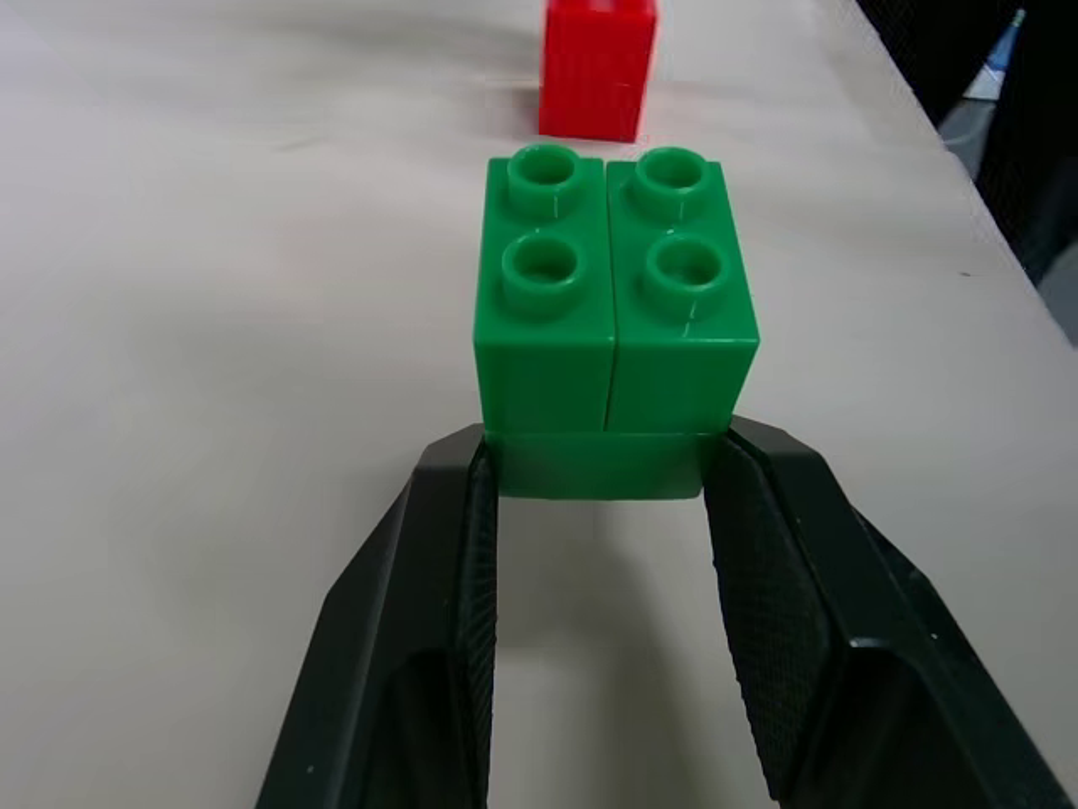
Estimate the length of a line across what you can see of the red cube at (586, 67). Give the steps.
Actual size ≈ 3.0 cm
Endpoints: (541, 64), (648, 72)
Size in the image = √((648 − 541)² + (72 − 64)²) = 107 px
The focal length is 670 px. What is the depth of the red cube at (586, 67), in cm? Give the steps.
Depth = focal length × actual size ÷ size in the image = 670 × 3.0 ÷ 107 = 18.8 cm
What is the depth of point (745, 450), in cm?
8.5
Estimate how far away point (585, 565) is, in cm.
10.9
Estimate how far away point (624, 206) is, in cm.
8.9
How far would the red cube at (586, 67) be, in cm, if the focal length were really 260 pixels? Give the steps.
Depth = focal length × actual size ÷ size in the image = 260 × 3.0 ÷ 107 = 7.3 cm
